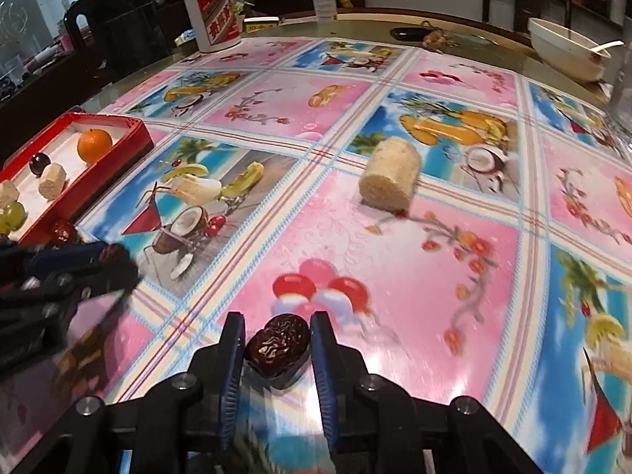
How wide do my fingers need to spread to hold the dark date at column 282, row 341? 0.017 m
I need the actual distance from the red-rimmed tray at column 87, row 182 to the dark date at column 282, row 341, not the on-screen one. 0.205 m
